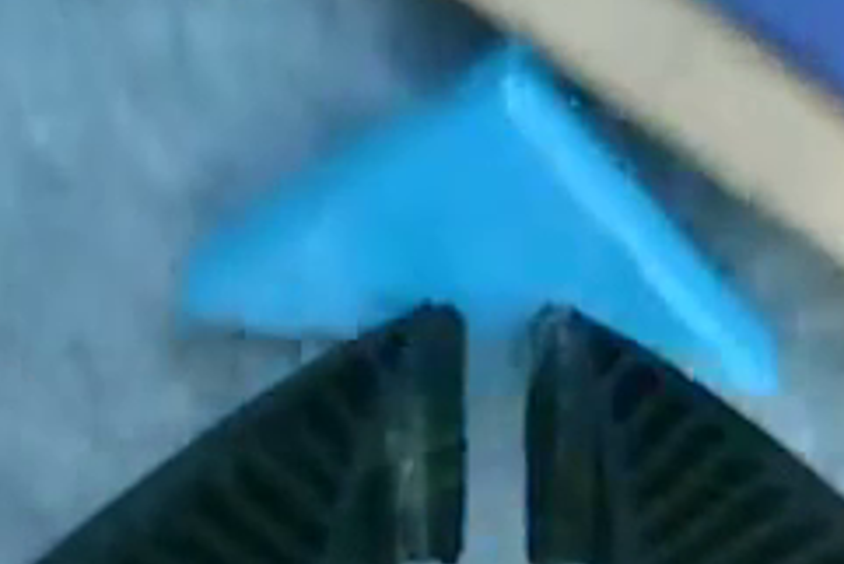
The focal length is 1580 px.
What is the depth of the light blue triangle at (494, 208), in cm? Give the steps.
Actual span ~ 2.2 cm
Endpoints: (480, 330), (515, 45)
Apparent span = sqrt((515 - 480)**2 + (330 - 45)**2) = 287 px
Depth = focal length * actual span / apparent span = 1580 * 2.2 / 287 = 12.1 cm
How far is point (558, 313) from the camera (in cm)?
11.9
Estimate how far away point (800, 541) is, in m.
0.099
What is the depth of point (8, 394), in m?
0.128
